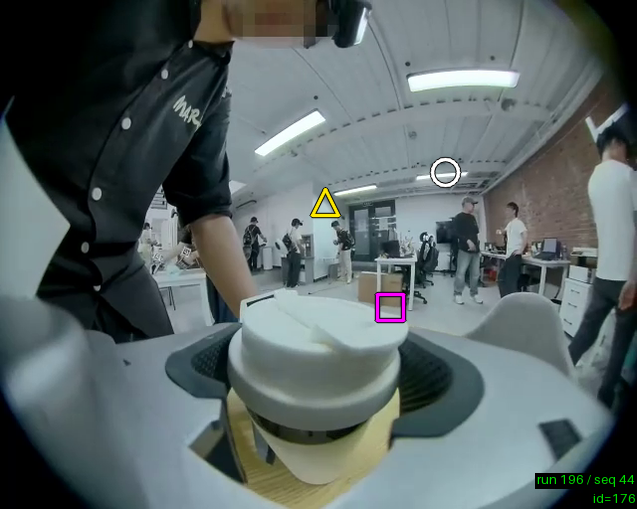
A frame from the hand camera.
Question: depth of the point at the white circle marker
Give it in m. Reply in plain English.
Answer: The camera is 2.72 m from the point at the white circle marker.

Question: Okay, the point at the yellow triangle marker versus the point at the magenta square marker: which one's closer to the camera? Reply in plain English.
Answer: The point at the magenta square marker, it seems.

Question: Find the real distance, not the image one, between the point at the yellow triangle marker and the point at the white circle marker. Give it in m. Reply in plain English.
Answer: About 3.44 m apart.

